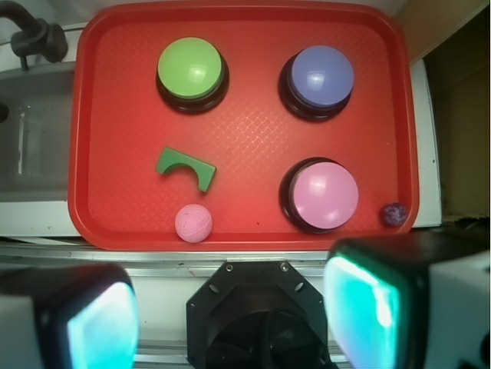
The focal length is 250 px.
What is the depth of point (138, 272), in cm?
27.7
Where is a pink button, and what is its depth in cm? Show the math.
Pixel: (324, 187)
Edges: (325, 162), (325, 228)
Size in pixels = 228 - 162 = 66 px
Actual size: about 6.8 cm
Depth = focal length * actual size / size in pixels = 250 * 6.8 / 66 = 25.8 cm
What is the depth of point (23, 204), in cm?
28.4
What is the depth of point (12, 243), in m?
0.28
